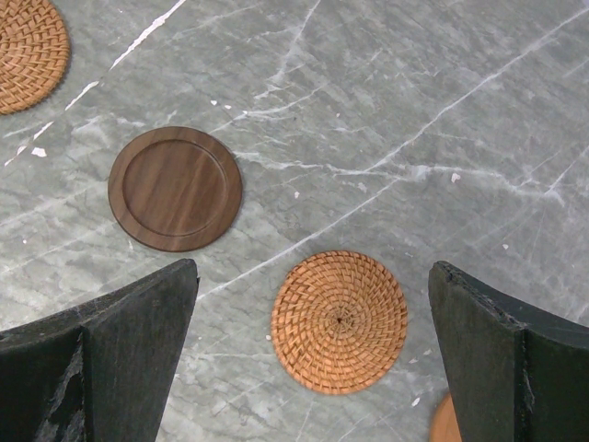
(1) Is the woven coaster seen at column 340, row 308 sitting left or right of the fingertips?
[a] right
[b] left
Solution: [a]
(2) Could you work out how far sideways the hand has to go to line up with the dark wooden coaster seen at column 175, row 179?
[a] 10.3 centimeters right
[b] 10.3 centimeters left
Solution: [b]
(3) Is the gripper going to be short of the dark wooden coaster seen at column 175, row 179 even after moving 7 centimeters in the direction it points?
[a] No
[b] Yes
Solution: [b]
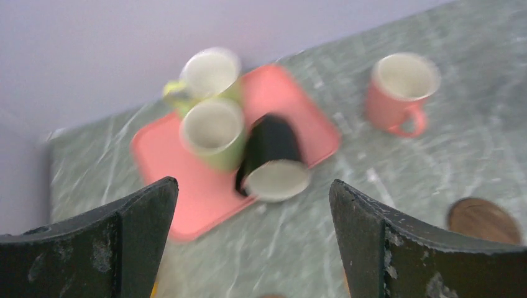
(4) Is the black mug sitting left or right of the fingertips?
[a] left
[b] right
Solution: [b]
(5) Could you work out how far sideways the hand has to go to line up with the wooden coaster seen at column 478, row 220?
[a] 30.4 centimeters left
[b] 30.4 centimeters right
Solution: [b]
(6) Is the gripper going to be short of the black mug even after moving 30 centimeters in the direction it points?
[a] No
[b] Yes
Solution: [a]
